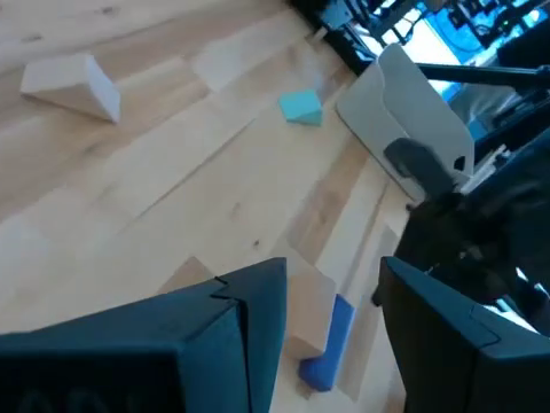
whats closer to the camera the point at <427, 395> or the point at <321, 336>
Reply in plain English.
The point at <427, 395>.
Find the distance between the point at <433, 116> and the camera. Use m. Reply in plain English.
Estimated at 0.542m.
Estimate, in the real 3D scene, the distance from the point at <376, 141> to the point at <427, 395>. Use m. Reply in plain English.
The distance is about 0.436m.
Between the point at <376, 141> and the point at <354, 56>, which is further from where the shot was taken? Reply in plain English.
The point at <354, 56>.
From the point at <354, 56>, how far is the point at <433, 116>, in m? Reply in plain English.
Just about 0.151m.
